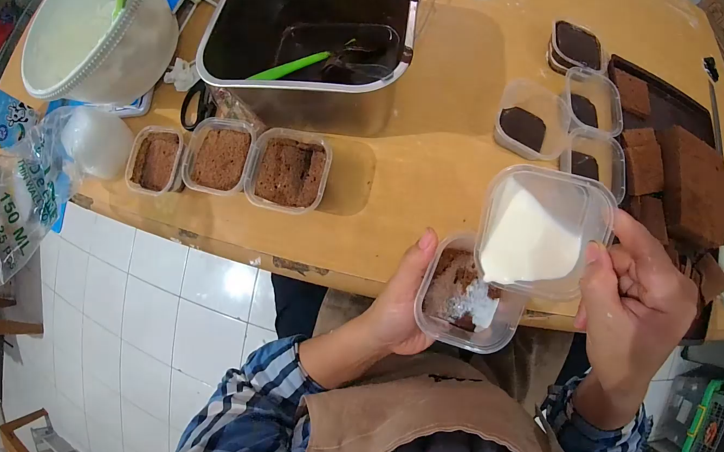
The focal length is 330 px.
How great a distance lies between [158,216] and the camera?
1.154 ft

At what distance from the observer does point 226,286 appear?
1078 mm

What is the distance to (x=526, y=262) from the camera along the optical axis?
0.187 metres

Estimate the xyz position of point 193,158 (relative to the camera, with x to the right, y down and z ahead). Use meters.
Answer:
(-0.177, -0.069, 0.314)

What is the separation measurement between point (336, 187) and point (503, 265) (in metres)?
0.202

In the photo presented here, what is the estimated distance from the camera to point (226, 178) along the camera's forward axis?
31.3cm

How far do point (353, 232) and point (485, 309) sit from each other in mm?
152

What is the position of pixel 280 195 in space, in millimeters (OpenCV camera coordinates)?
(-77, -28, 305)

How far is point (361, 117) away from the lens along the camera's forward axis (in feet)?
1.119

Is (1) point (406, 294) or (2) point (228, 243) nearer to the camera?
(1) point (406, 294)

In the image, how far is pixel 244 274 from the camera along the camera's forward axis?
3.543ft

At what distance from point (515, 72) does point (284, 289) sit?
1.612ft

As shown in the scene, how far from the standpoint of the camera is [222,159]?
0.315 meters

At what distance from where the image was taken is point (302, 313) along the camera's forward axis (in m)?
0.533

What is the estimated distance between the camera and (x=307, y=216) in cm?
34.3

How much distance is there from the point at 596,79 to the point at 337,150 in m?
0.346

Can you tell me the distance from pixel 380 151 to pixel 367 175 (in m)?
0.029

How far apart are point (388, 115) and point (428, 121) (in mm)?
43

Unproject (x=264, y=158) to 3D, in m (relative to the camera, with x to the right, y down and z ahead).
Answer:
(-0.096, -0.065, 0.311)
